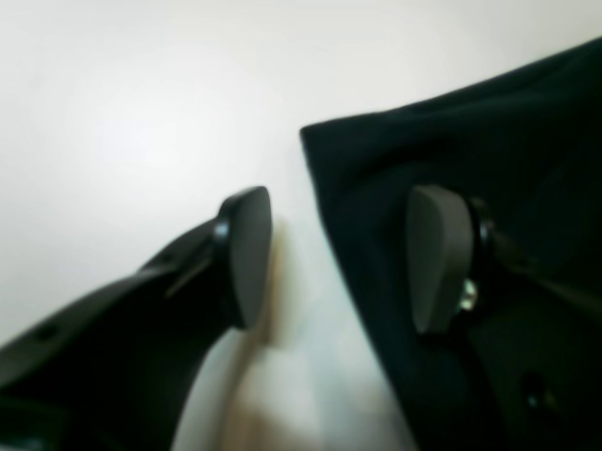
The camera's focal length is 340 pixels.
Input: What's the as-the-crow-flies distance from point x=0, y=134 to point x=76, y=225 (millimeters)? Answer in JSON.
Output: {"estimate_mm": 43}
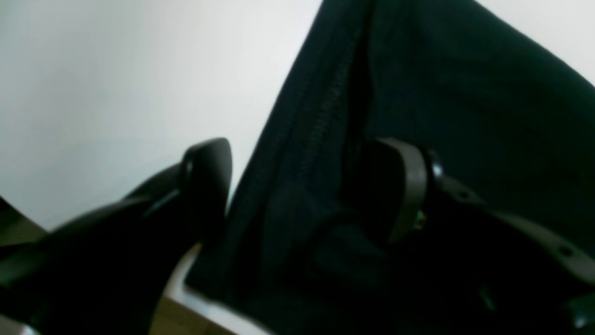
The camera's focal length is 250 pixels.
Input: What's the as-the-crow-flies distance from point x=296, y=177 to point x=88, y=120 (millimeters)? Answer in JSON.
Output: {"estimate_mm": 114}
